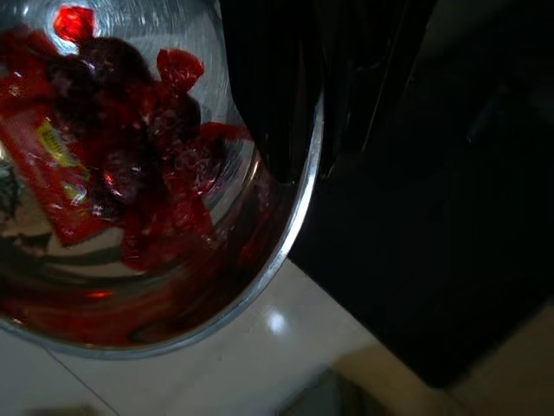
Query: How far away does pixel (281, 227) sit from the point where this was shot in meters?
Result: 0.104 m
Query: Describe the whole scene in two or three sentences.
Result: A shiny metal bowl on the left holds several items in shiny red wrappers, including a flat red packet with yellow markings. Black gripper parts come in from the top over the bowl's rim, and a large dark area fills much of the right side. The surface below is pale and glossy with visible seams, and the lighting is dim.
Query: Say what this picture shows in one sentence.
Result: A shiny metal bowl holding red-wrapped items that look like candies sits on a pale tiled surface, with black gripper parts reaching over its rim.
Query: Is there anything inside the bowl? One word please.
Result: Yes
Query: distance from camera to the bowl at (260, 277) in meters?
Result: 0.105 m
